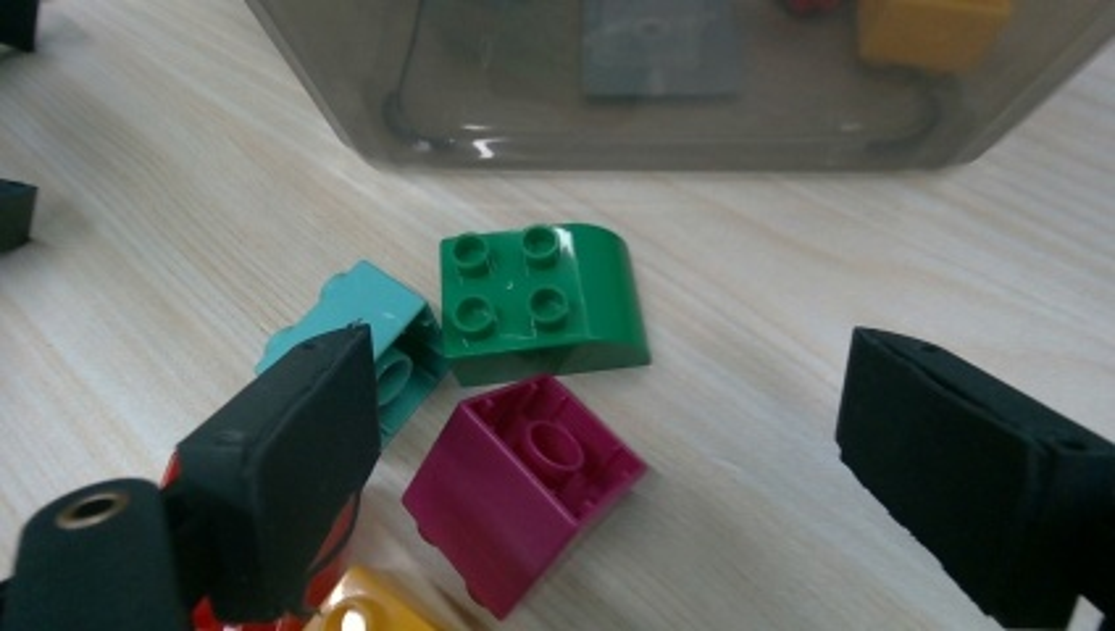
If the orange block at (934,35) were pushed toward the right edge of the photo, would it get horizontally farther from the magenta plastic building brick at (527,469)? Return JSON. -> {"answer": "yes"}
Is the orange block at (934,35)'s pixel column index in the image lower than the green curved brick at (540,298)'s? Return JSON. -> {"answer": "no"}
